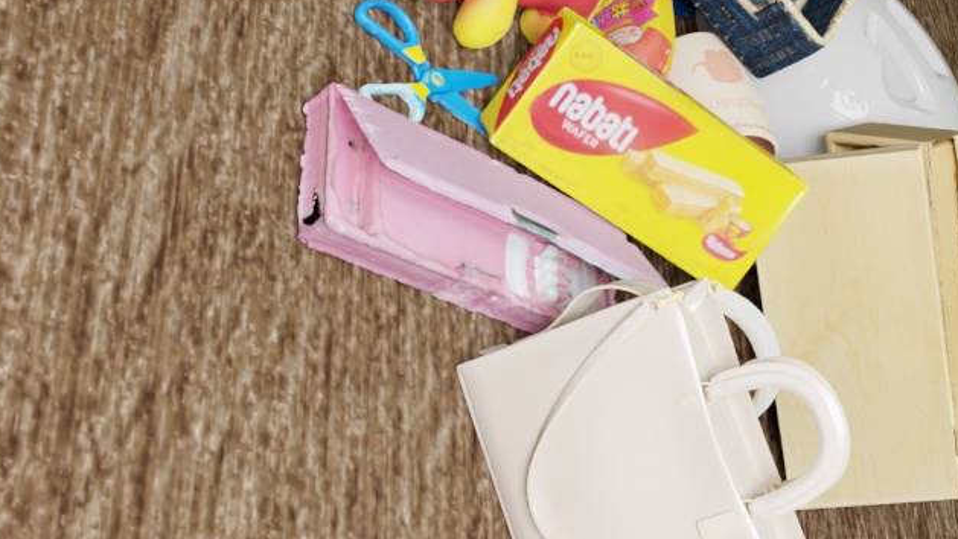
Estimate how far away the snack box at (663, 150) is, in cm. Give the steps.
Opposite edges: (514, 67), (764, 249)
Real span ~ 19.6 cm
Span in the image = sqrt((764 - 514)**2 + (249 - 67)**2) = 309 px
Focal length ~ 1400 px
Distance from the camera = focal length * real span / span in the image = 1400 * 19.6 / 309 = 88.8 cm
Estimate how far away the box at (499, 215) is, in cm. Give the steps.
Opposite edges: (303, 107), (661, 285)
Real span ~ 22.7 cm
Span in the image = sqrt((661 - 303)**2 + (285 - 107)**2) = 400 px
Distance from the camera = focal length * real span / span in the image = 1400 * 22.7 / 400 = 79.5 cm
